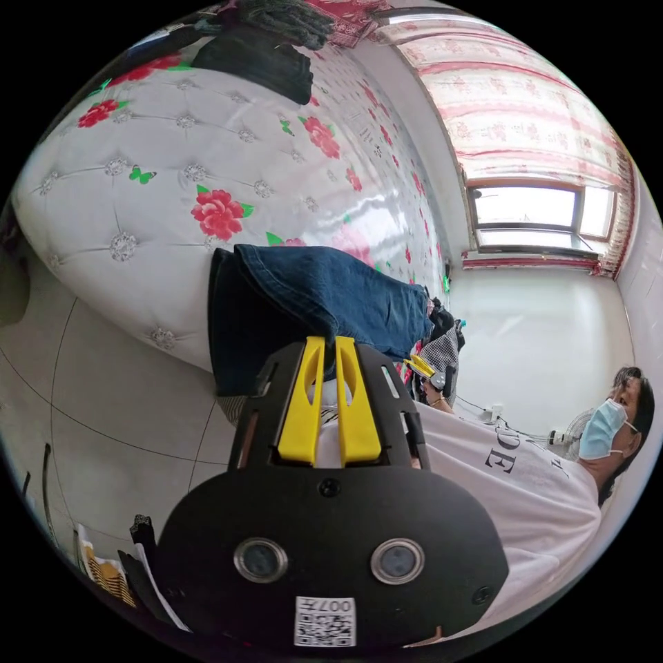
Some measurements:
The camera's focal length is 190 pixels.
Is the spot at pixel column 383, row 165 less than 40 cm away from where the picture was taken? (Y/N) N
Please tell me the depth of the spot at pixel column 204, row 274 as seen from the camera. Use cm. 21.7 cm
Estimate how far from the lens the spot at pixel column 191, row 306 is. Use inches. 8.2 in
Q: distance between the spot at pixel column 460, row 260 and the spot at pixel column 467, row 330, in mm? 983 mm
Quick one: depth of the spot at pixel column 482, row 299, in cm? 201.5 cm
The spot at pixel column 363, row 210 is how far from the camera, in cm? 54.6 cm
